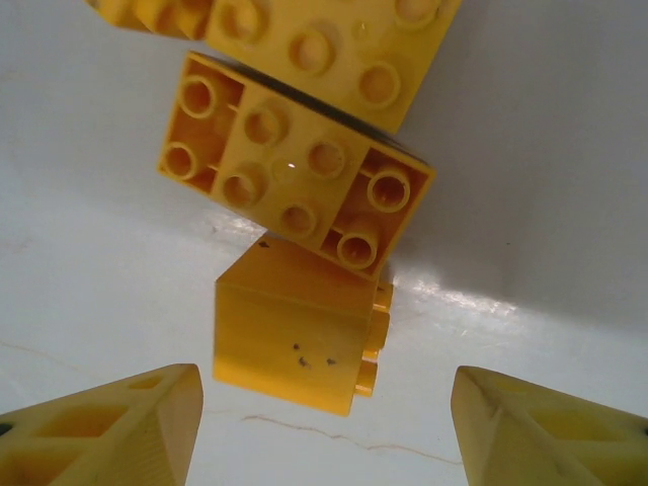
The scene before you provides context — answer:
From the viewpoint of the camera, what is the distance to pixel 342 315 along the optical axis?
0.092 m

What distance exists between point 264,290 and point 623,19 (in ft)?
0.327

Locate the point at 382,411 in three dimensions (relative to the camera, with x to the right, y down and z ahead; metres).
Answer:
(0.021, 0.059, 0.139)

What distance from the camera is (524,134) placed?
0.321 ft

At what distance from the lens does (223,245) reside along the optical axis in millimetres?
129

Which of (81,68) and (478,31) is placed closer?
(478,31)

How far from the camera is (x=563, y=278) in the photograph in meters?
0.108

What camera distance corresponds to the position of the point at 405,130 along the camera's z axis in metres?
0.104

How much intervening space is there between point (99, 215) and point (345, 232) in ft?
0.300

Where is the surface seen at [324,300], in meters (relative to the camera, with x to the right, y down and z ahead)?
(0.001, 0.014, 0.095)

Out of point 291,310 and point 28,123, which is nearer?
point 291,310

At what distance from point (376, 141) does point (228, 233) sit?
6.0 cm

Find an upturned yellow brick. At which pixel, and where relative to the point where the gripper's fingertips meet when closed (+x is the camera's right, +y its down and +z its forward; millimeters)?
[294, 167], offset (-8, -51, -1)

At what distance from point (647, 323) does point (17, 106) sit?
0.199 metres

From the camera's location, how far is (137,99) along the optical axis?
11.7 cm

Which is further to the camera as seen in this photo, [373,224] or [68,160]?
[68,160]

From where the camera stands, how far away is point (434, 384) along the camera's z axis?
0.130m

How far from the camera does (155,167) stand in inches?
4.87
